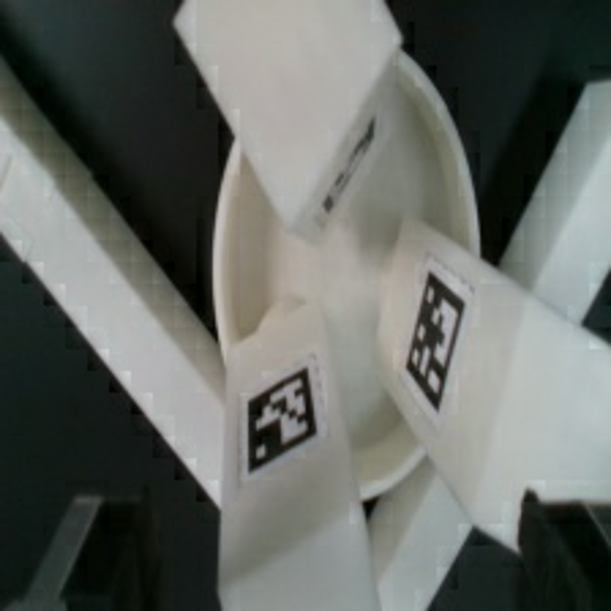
The seat near (437, 192) lies at roughly 177 mm from the camera.
From the seat near (437, 192) to the surface at (429, 148) it is 11 mm.
The surface at (350, 192) and the surface at (145, 279) differ in depth, and the closer of them is the surface at (350, 192).
